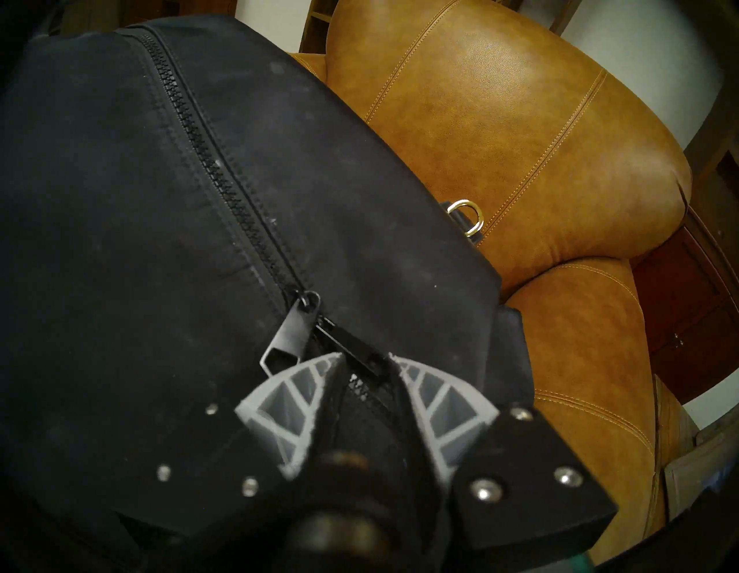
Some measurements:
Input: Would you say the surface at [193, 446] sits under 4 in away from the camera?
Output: Yes
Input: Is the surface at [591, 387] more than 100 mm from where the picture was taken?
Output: Yes
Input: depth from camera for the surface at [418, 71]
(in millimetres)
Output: About 430 mm
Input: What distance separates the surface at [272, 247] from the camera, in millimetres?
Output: About 120 mm
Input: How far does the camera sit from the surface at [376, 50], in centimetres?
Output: About 45.3 cm
